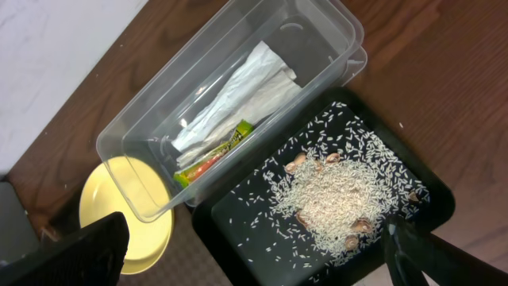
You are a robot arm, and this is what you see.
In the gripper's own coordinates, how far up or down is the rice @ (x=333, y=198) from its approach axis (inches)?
5.2 inches down.
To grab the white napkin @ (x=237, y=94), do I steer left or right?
left
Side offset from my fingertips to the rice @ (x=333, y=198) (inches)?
4.1 inches to the right.
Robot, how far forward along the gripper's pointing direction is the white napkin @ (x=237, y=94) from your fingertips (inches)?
Approx. 11.1 inches.
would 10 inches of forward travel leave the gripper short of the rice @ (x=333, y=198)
no
